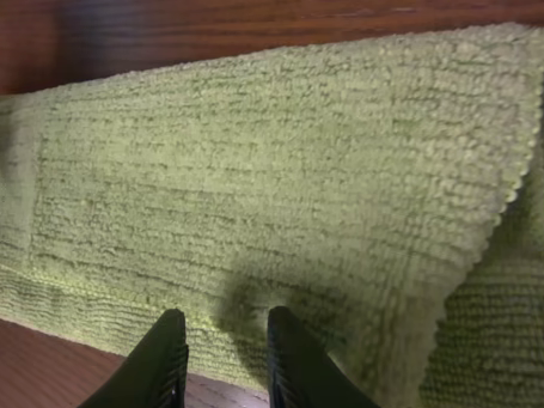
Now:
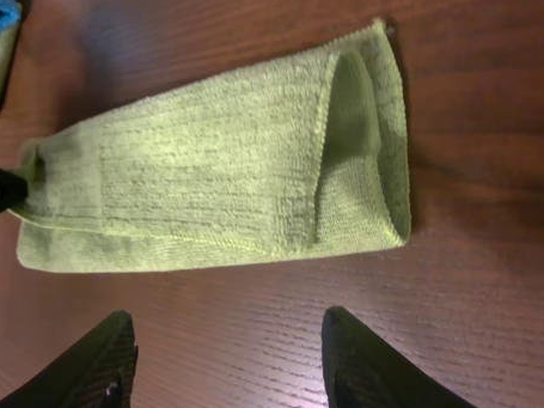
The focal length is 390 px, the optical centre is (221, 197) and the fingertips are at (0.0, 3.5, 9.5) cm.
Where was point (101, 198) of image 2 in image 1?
[31, 219]
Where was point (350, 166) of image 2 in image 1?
[507, 277]
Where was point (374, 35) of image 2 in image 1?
out of view
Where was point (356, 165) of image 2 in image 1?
[522, 278]
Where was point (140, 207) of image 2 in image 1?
[96, 245]
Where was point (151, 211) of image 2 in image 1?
[113, 254]
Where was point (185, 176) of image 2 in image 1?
[183, 206]
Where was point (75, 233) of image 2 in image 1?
out of view
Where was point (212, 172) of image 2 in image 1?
[235, 208]
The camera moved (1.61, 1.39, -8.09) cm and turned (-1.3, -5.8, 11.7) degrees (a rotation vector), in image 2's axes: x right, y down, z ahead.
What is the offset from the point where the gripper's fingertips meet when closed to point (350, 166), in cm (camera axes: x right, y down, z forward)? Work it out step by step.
Match in image 1: (507, 277)
Lens distortion: small
Without the rotation = (507, 277) rotated by (1.3, 5.8, -11.7) degrees = (582, 206)
Parallax in x = 582 - 350 = 232 px
Pixels from centre = 582 - 221 = 361 px
Depth = (focal length * move right - pixels from centre * move ahead) / parallax = (390 * 1.61 - 361 * (-8.09)) / 232 = (627.9 - (-2920.49)) / 232 = 3548.39 / 232 = 15.3 cm
Right of the camera = (x - centre x) * depth / focal length = (350 - 221) * 15.3 / 390 = 5.1 cm
Down from the camera = (y - centre y) * depth / focal length = (166 - 197) * 15.3 / 390 = -1.2 cm
From the fingertips = (right, down, depth) - fingertips = (5.1, -1.2, 15.3) - (0.0, 3.5, 9.5) = (5.1, -4.7, 5.8) cm
Between the fingers? no
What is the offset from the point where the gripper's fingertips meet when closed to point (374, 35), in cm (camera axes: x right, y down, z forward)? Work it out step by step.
Match in image 1: out of view, so can't triangulate
Depth by eye ≈ 16.7 cm
Right of the camera = (x - centre x) * depth / focal length = (374 - 221) * 16.7 / 390 = 6.6 cm
Down from the camera = (y - centre y) * depth / focal length = (35 - 197) * 16.7 / 390 = -6.9 cm
From the fingertips = (right, down, depth) - fingertips = (6.6, -6.9, 16.7) - (0.0, 3.5, 9.5) = (6.6, -10.4, 7.2) cm
Between the fingers? no
